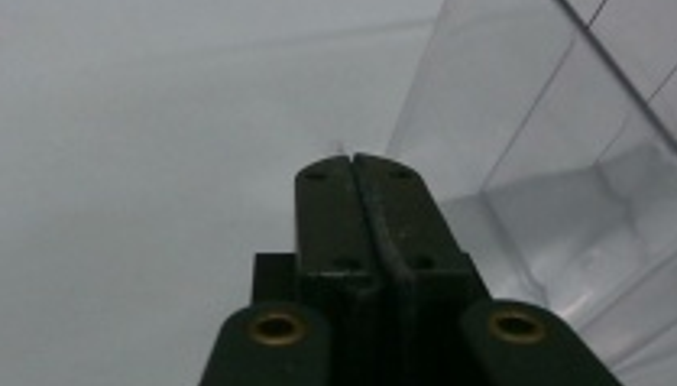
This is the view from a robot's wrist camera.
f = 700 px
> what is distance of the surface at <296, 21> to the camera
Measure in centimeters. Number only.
23.7
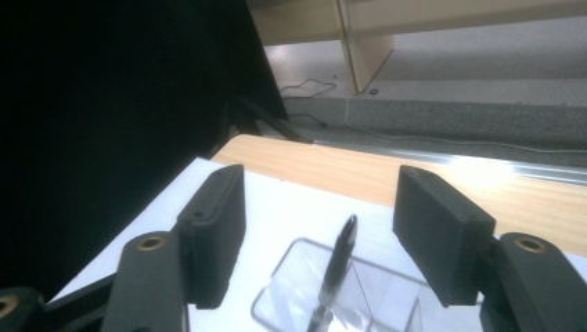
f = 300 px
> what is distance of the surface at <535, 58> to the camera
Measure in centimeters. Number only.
153.5
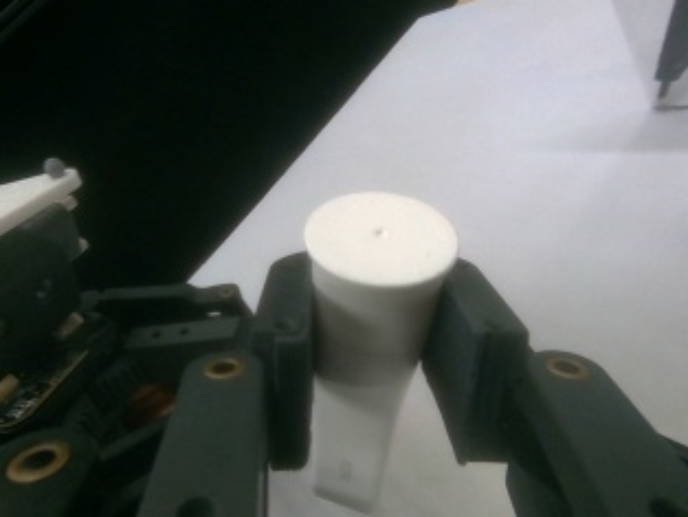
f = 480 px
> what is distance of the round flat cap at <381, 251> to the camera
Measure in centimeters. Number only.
8.6
